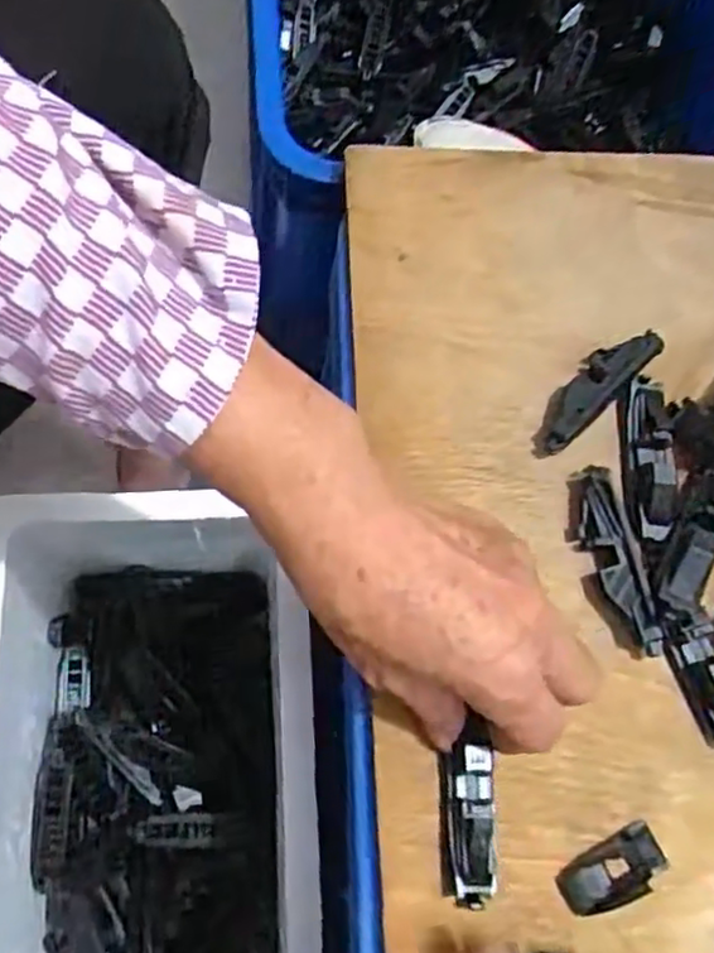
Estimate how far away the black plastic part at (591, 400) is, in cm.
38.2
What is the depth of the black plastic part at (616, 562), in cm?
35.2
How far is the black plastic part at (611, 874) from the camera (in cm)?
31.0
